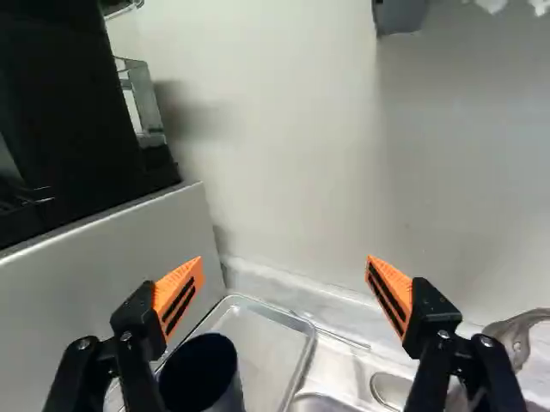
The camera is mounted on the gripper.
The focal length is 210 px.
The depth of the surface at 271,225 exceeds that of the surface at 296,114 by 11.7 cm.
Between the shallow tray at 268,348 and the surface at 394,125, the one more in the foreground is the surface at 394,125.
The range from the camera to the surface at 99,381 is 10.2 cm.
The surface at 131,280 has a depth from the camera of 29.9 cm.
